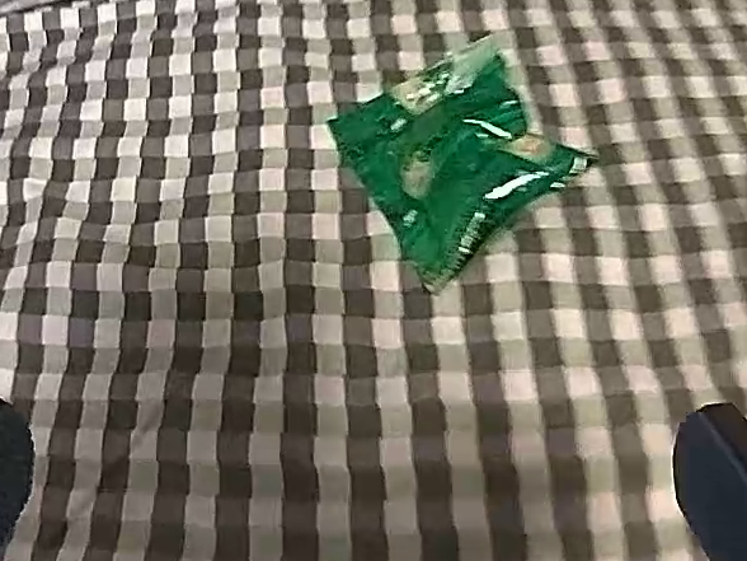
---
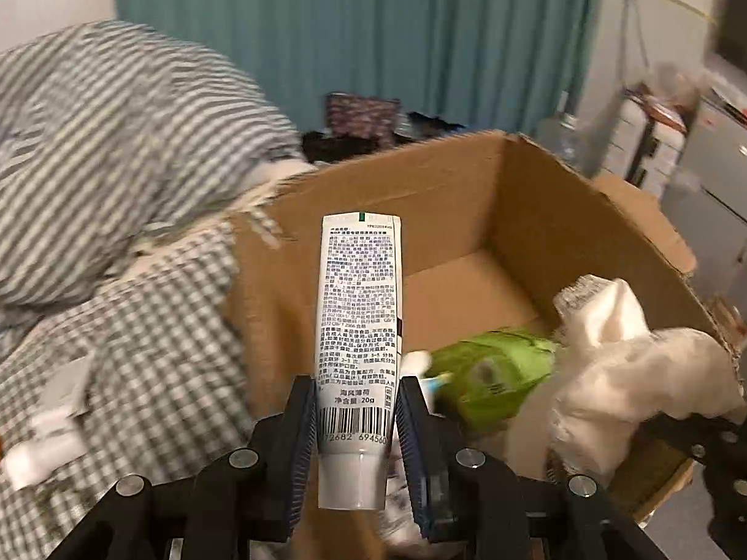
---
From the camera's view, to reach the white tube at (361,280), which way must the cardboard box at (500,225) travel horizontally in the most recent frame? left
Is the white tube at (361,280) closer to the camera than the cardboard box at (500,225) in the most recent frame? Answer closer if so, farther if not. closer
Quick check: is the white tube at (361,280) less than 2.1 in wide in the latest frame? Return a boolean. true
